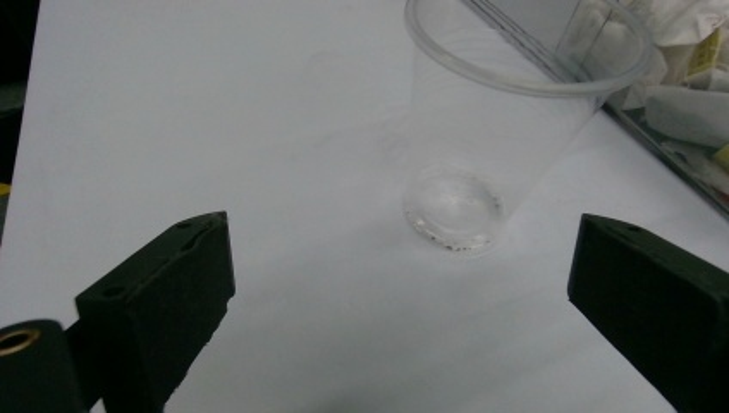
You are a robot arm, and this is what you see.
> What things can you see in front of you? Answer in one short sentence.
I see a clear plastic cup, a container of small packets, a white surface and two dark gripper fingers.
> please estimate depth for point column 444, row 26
0.136 m
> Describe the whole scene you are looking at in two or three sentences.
A transparent plastic cup stands on a plain white surface, with a few dark specks visible around its base. Behind it, at the upper right, is a container holding white and yellow packets or wrappers. Two dark gripper fingers reach in from the left and right edges of the view.
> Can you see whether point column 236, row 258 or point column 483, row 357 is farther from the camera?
Point column 236, row 258
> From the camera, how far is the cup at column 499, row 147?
0.123 m
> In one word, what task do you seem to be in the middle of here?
Grasping
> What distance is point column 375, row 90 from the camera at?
0.241 m
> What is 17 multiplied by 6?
It is 102.
